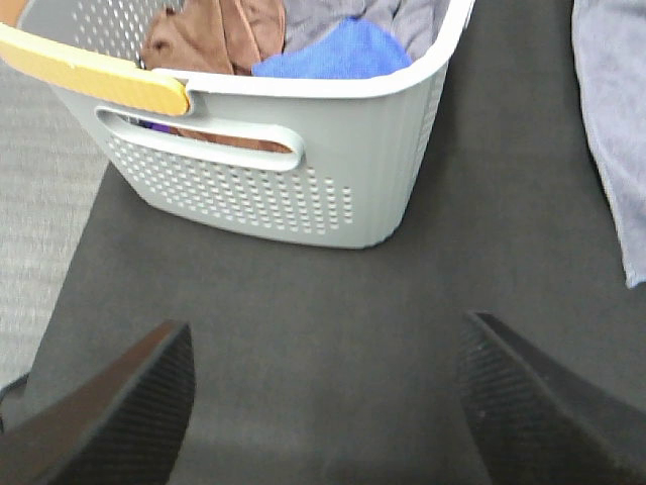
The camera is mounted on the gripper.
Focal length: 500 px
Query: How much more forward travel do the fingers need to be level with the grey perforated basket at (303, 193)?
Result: Something like 202 millimetres.
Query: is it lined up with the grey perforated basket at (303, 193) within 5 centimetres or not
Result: Yes
